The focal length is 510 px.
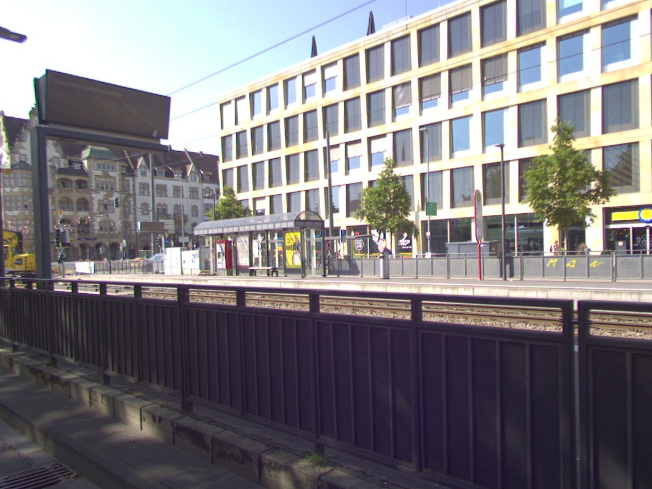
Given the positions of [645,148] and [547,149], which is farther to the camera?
[547,149]

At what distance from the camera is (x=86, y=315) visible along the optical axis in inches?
200

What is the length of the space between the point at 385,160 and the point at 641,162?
15545 millimetres

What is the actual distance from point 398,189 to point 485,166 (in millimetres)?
7312

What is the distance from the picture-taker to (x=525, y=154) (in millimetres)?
35198

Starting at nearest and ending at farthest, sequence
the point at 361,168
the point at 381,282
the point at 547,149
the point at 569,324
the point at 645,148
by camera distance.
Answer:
1. the point at 569,324
2. the point at 381,282
3. the point at 645,148
4. the point at 547,149
5. the point at 361,168

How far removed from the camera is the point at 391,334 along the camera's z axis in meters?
6.64

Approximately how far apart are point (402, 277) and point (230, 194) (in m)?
30.9

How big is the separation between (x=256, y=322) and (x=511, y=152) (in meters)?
31.8

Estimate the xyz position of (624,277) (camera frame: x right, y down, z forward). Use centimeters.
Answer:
(891, 96, 1511)

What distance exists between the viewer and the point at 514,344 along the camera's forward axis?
5.58 metres

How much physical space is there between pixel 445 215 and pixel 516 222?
219 inches

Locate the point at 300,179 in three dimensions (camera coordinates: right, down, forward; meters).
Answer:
(-2.49, -6.27, 50.96)

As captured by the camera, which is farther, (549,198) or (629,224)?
(629,224)

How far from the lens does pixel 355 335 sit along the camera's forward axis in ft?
21.9

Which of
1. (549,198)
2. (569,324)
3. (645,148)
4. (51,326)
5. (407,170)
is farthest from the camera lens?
(407,170)

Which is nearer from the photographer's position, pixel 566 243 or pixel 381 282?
pixel 381 282

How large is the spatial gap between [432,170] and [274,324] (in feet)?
112

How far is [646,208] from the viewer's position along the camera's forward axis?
3040 cm

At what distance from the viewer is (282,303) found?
15.6m

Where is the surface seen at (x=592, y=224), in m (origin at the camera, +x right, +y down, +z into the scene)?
(14.06, -0.99, 26.86)

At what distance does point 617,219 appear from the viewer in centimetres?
3150

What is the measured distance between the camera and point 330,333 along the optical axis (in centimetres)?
709
